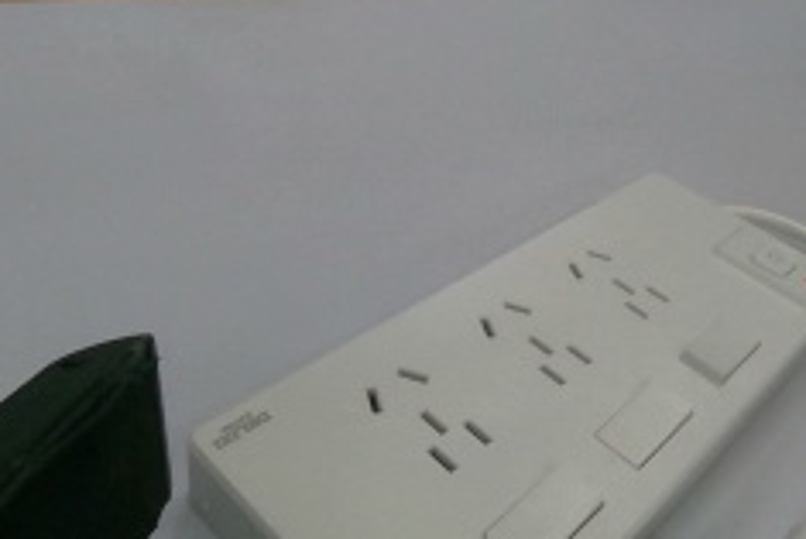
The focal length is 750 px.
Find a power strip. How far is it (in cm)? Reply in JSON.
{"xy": [440, 482], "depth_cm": 17.2}
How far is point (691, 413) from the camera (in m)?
0.201
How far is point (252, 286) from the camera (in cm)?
24.8
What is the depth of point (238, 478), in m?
0.165
